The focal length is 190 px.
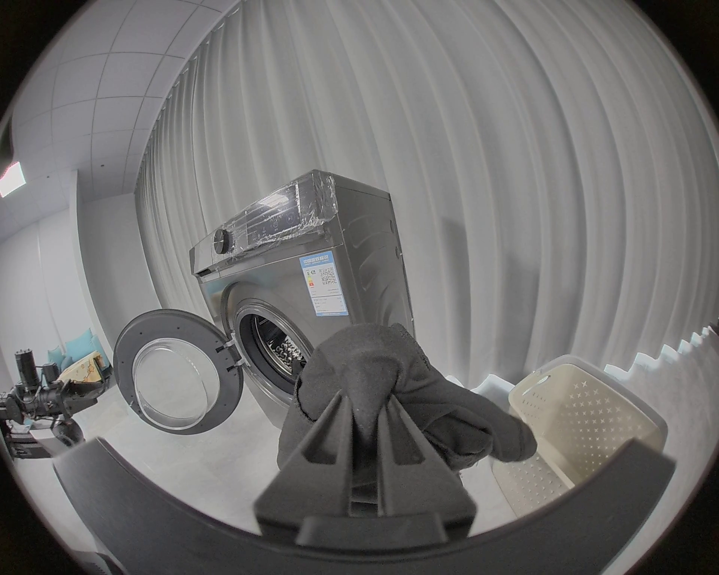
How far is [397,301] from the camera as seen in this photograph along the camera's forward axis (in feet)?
1.827

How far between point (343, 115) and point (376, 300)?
2.375ft

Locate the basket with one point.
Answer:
[591, 419]

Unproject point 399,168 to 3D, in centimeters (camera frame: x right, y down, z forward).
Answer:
(12.9, -39.2, 57.2)

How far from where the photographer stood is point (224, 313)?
0.541 m

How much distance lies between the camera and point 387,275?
49.2 centimetres

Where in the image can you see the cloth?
(382, 366)

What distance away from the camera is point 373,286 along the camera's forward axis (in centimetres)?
39.9

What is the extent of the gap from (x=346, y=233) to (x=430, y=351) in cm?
65.8

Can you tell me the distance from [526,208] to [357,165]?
59.7cm

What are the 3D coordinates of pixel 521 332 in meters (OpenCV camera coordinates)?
(0.585, 0.167, 0.571)

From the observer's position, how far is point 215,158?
0.851 meters

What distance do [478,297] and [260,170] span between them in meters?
1.095

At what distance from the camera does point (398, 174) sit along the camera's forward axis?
578 millimetres

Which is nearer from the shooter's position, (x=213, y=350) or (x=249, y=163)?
(x=213, y=350)

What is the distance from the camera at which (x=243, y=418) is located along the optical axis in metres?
0.811

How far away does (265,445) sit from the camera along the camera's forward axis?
650 mm

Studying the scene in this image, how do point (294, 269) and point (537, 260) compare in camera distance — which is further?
point (537, 260)
